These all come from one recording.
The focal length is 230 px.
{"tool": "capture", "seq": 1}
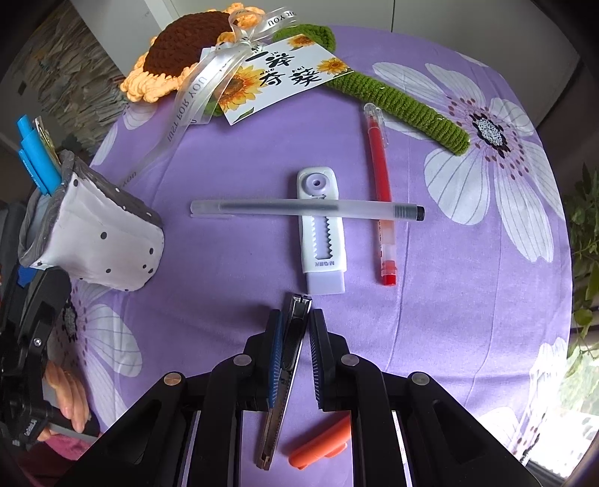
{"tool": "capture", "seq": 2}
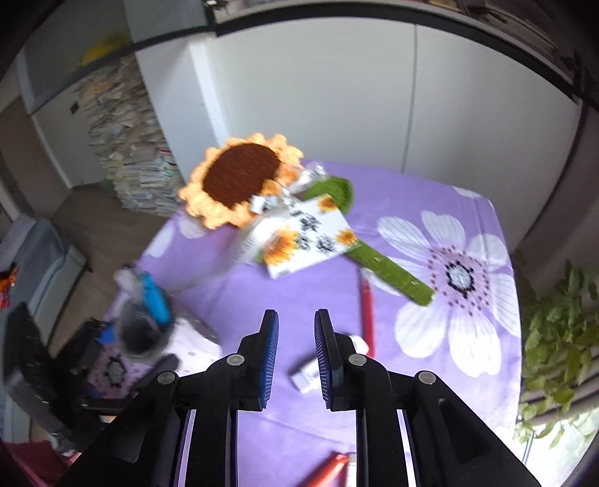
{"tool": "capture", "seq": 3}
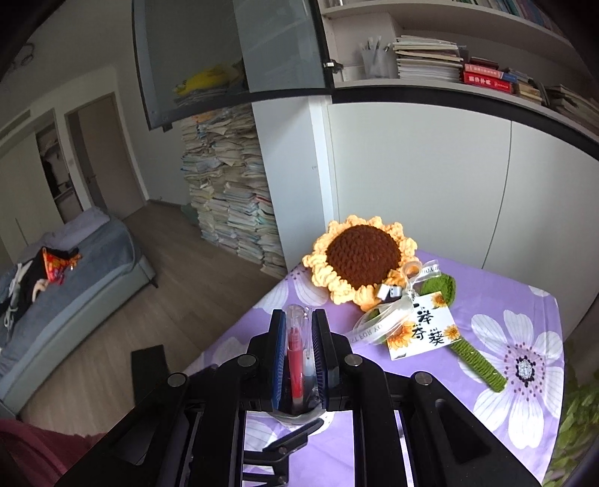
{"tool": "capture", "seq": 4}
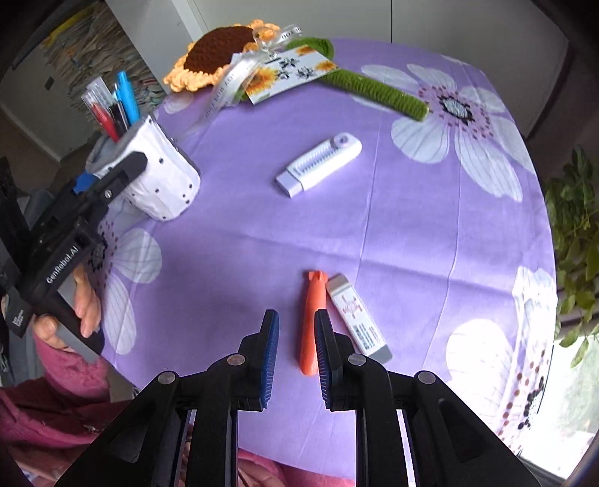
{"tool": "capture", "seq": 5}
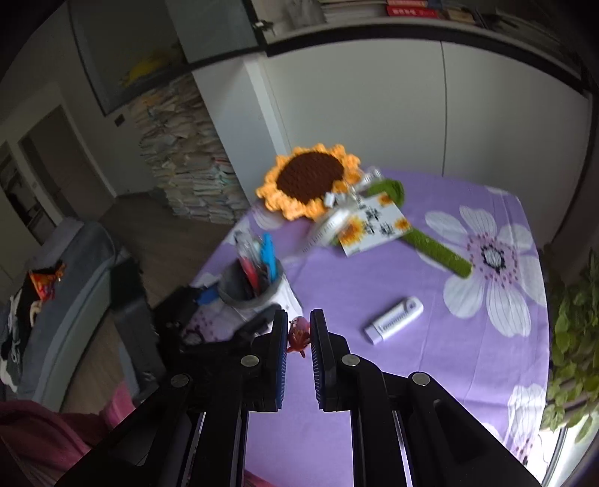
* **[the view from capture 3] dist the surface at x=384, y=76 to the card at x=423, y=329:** 617 mm
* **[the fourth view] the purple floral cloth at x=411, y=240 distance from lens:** 152 mm
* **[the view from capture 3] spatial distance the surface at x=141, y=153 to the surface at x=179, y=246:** 2024 mm
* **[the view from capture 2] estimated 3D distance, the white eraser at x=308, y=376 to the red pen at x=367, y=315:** 90 mm
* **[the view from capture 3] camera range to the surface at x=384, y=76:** 453 mm
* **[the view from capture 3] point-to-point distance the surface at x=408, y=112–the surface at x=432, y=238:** 372 mm
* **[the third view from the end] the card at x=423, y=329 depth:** 276 mm
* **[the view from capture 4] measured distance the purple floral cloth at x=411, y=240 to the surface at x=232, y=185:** 156 mm
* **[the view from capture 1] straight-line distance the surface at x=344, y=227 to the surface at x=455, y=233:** 77 mm
